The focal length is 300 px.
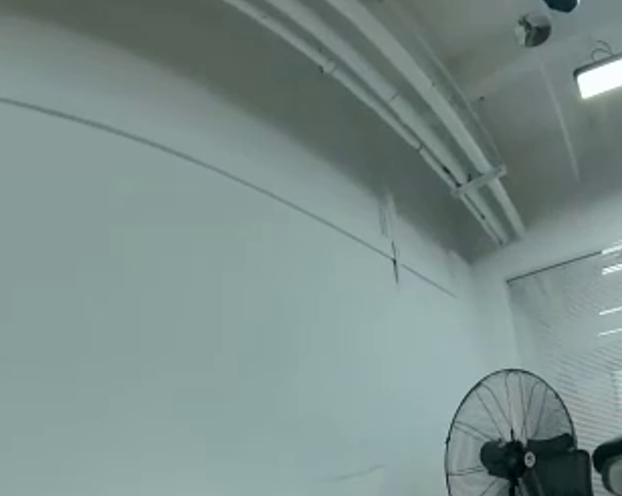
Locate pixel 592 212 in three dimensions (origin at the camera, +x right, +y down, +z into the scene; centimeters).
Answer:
(231.2, -49.4, 203.4)

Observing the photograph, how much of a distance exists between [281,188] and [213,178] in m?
0.313

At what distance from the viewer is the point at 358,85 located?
142.2 cm

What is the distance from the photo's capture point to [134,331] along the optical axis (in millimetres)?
707

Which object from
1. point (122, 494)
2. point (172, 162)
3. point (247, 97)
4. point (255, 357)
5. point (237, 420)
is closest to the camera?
point (122, 494)

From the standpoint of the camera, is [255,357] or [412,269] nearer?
[255,357]

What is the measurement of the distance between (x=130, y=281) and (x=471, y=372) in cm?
211.8

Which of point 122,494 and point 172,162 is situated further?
point 172,162

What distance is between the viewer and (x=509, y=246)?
97.44 inches

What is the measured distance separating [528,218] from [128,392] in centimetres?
307.8

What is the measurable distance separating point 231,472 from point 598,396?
2493mm

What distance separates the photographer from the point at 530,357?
1951 mm

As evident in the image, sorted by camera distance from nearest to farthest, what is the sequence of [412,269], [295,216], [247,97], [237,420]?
1. [237,420]
2. [295,216]
3. [247,97]
4. [412,269]

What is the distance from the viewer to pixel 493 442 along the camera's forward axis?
2.970 ft

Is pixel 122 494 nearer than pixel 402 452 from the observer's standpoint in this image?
Yes

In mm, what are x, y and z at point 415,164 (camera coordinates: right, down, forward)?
(878, -769, 2680)

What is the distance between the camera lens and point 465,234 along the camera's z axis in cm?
286.2

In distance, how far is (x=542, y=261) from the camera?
86.76 inches

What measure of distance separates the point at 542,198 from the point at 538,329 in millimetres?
1248

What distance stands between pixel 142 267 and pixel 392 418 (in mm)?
1114

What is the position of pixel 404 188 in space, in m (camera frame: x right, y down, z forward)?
(0.673, -0.462, 2.267)

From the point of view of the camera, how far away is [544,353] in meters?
1.882

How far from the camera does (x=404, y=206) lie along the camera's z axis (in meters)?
2.117
